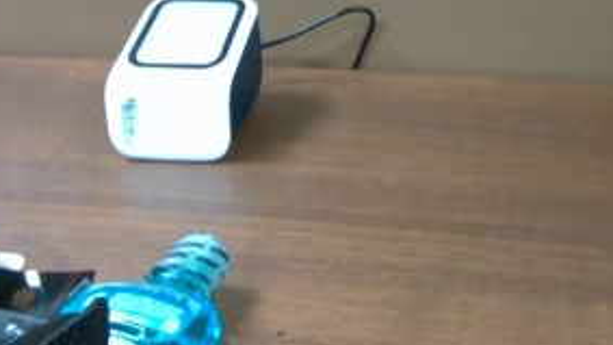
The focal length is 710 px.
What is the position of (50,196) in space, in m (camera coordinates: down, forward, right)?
(0.013, 0.499, -0.161)

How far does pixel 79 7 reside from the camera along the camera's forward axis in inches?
27.16

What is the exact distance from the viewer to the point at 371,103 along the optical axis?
0.58m

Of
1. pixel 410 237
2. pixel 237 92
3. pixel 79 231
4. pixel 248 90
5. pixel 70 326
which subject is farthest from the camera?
pixel 248 90

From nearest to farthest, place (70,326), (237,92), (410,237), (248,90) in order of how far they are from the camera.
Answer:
1. (70,326)
2. (410,237)
3. (237,92)
4. (248,90)

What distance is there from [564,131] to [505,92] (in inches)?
3.16

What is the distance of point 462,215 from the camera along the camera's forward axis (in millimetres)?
432

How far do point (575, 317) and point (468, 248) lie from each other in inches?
3.02

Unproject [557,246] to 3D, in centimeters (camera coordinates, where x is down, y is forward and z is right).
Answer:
(4.4, 39.7, 14.6)

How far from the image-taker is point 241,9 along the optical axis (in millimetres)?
542

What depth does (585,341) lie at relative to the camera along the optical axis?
33.5cm

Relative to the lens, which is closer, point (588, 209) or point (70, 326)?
point (70, 326)

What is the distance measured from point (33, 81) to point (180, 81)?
22.8cm

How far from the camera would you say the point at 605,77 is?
579mm

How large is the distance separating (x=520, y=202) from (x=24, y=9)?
0.51 m

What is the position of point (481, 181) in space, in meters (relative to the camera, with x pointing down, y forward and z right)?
(0.006, 0.463, 0.118)

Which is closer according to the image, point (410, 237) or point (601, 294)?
point (601, 294)

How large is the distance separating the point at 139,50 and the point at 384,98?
7.52 inches

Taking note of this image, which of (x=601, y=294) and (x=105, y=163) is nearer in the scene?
(x=601, y=294)

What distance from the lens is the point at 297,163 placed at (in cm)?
50.3

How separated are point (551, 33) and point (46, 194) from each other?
1.323 feet

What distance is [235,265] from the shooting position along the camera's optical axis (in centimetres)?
41.7

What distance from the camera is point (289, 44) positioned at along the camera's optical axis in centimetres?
64.9
